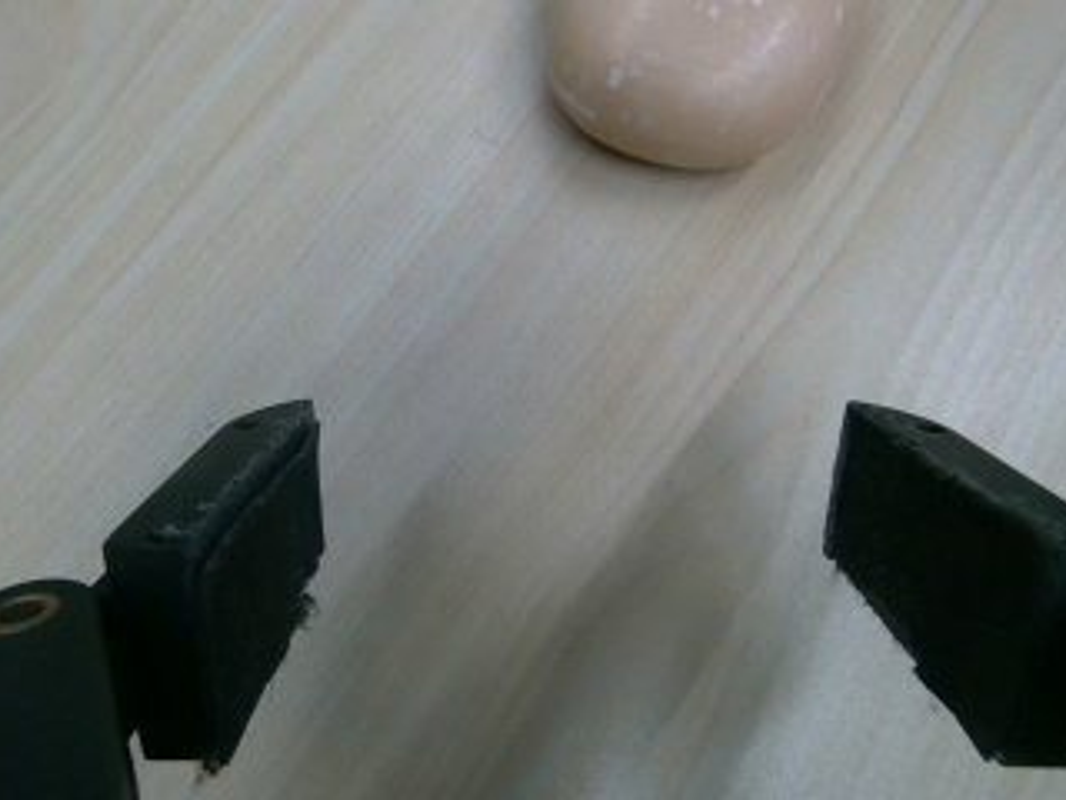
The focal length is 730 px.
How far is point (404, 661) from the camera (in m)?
0.12
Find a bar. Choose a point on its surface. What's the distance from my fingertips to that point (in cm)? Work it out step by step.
Where the fingertips would meet: pixel (574, 448), depth ≈ 11.4 cm
Bar: pixel (694, 68), depth ≈ 12.2 cm
Ahead = object depth - fingertip depth = 12.2 - 11.4 = 0.8 cm
Right of the fingertips ≈ 2.1 cm
Down from the fingertips ≈ -6.4 cm
Straight-line distance = √(ahead² + right² + down²) = √(0.8² + 2.1² + (-6.4)²) = 6.8 cm
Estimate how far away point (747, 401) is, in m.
0.13
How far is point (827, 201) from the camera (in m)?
0.14
